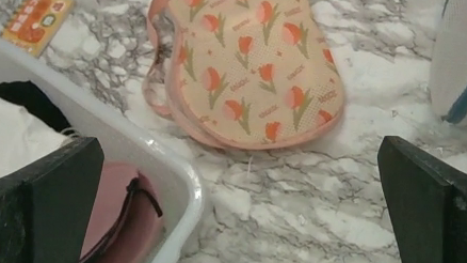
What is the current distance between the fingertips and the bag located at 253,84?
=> About 36.6 centimetres.
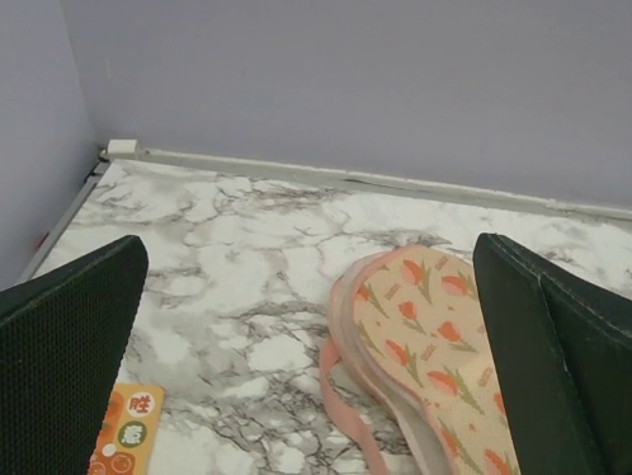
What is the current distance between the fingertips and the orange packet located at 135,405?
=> About 38.5 centimetres.
